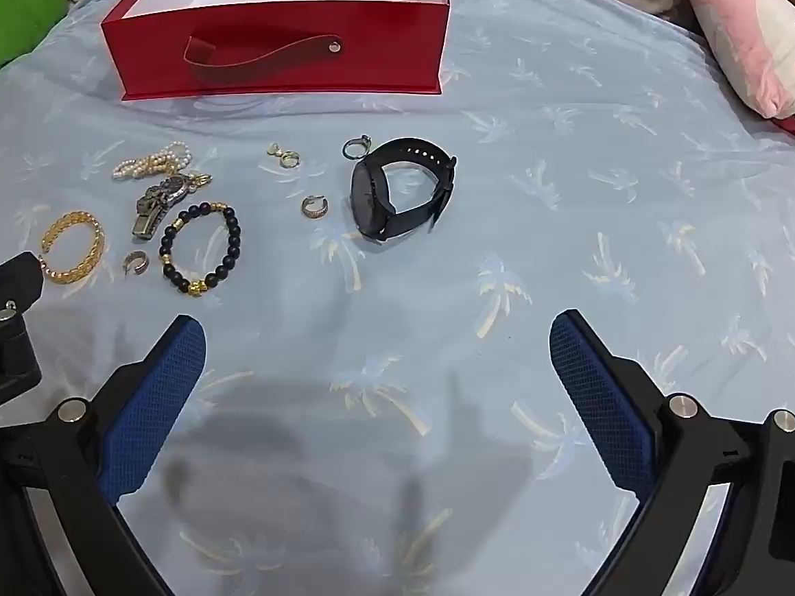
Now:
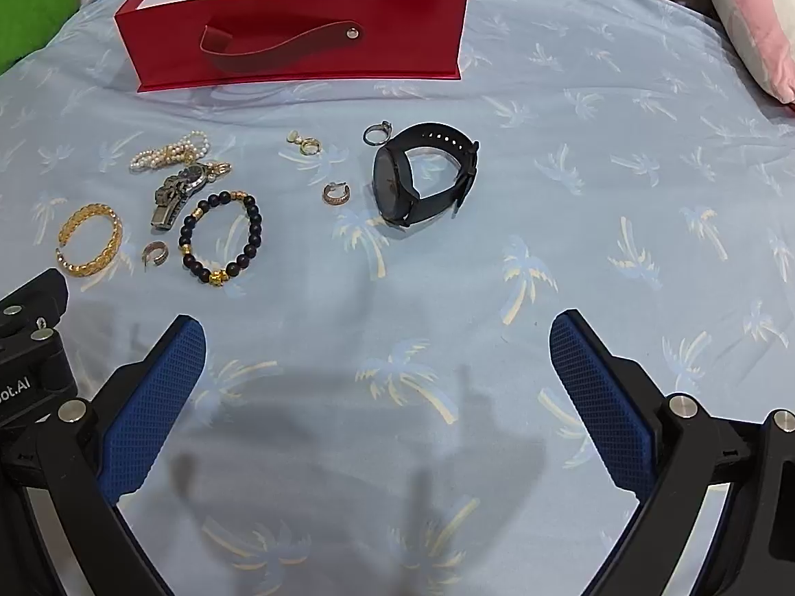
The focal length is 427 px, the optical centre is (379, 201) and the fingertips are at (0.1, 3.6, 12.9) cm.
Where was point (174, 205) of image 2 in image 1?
[155, 215]
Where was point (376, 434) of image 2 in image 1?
[352, 444]
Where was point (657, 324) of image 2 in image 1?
[633, 338]
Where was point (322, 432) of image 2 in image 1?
[304, 441]
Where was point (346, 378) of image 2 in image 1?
[321, 389]
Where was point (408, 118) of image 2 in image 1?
[387, 133]
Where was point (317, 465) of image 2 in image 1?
[300, 474]
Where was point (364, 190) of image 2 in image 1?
[342, 203]
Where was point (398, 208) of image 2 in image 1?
[375, 222]
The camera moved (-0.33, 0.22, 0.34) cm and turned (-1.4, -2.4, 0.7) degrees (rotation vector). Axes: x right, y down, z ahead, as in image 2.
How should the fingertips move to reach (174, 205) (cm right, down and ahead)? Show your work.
Match in image 1: (155, 215)
Lens distortion: too large to triangulate
Depth ≈ 27.0 cm
Right of the camera ≈ -14.1 cm
Down from the camera ≈ 0.3 cm
From the fingertips = (right, down, depth) - fingertips = (-14.1, 0.3, 27.0) - (0.1, 3.6, 12.9) = (-14.2, -3.3, 14.1) cm
If I closed now, would that point be between the fingertips? no
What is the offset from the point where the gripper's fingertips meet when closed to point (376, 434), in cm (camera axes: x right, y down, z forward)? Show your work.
Match in image 1: (352, 444)
Lens distortion: too large to triangulate
Depth ≈ 18.3 cm
Right of the camera ≈ -0.1 cm
Down from the camera ≈ 11.2 cm
From the fingertips = (right, down, depth) - fingertips = (-0.1, 11.2, 18.3) - (0.1, 3.6, 12.9) = (-0.2, 7.6, 5.4) cm
If I closed now, would that point be between the fingertips? no
